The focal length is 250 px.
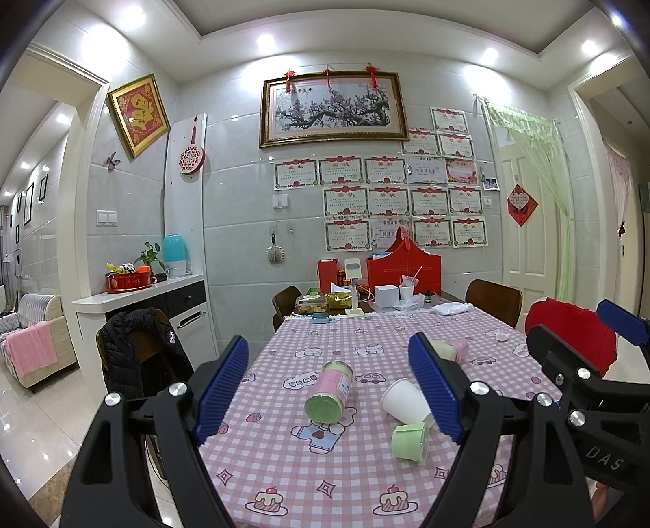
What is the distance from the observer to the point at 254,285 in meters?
1.552

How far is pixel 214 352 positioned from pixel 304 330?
3.452 ft

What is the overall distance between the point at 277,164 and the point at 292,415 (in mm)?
1433

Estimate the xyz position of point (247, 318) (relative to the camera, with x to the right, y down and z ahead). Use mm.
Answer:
(-525, 309, 1580)

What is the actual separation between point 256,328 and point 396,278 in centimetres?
94.4

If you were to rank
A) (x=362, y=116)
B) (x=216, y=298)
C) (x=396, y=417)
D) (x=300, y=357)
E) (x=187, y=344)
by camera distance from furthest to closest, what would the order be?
(x=216, y=298)
(x=362, y=116)
(x=187, y=344)
(x=300, y=357)
(x=396, y=417)

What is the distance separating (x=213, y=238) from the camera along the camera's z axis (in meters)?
1.533

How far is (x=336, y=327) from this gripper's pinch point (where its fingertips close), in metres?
0.783

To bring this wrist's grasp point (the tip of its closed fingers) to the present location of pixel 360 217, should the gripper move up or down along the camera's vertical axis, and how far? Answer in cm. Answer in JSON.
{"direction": "up", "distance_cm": 35.8}

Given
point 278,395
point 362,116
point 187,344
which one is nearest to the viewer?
point 278,395

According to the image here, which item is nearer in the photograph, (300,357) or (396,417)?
(396,417)

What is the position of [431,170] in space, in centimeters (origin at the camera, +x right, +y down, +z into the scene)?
(66.9, -64.5, 140.8)

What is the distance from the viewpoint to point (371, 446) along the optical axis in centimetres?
31.2

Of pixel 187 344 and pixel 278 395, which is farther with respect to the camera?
pixel 187 344

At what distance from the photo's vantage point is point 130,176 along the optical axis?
111.8 centimetres

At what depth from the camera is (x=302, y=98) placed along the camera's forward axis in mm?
1387

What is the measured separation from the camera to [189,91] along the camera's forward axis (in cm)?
141.9

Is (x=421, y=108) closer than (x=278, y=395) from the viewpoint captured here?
No

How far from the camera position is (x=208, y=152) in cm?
147.0

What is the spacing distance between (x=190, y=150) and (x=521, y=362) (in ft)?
6.630

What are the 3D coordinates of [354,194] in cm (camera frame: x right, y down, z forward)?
(17.0, -46.5, 145.8)

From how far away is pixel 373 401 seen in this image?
43.5 cm

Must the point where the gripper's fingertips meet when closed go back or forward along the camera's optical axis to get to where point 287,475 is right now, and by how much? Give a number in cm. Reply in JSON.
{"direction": "forward", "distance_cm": 12.6}

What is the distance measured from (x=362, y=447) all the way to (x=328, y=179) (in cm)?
141.4

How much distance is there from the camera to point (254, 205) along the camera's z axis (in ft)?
4.910

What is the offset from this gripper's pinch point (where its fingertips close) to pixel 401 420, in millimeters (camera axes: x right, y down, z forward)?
(123, 211, 216)

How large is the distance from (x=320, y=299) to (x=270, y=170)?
0.899 m
